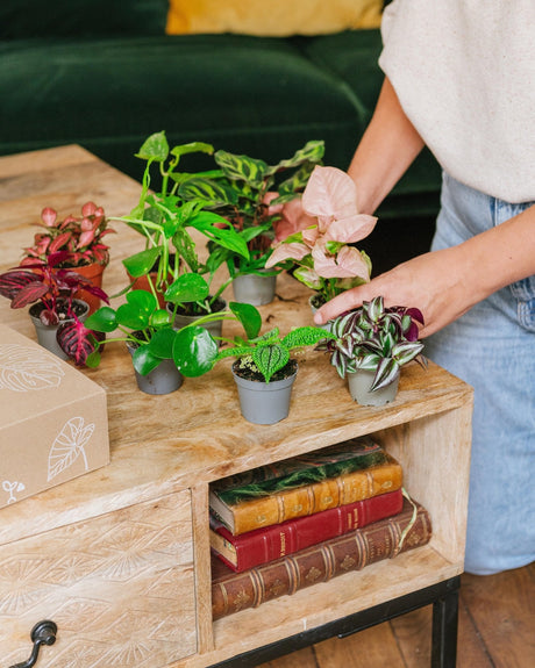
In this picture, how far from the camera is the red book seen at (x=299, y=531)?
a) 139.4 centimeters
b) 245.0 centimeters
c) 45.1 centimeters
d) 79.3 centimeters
a) 139.4 centimeters

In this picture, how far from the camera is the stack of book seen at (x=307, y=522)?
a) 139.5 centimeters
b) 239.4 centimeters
a) 139.5 centimeters

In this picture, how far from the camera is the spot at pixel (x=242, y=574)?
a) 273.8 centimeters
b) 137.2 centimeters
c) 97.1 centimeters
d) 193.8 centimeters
b) 137.2 centimeters

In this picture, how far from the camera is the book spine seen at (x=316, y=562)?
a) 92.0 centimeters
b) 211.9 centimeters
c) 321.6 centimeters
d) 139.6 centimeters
d) 139.6 centimeters

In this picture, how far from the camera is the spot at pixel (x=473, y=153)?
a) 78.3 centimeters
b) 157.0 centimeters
b) 157.0 centimeters

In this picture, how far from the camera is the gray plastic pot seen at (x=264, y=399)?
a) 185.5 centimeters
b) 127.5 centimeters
b) 127.5 centimeters

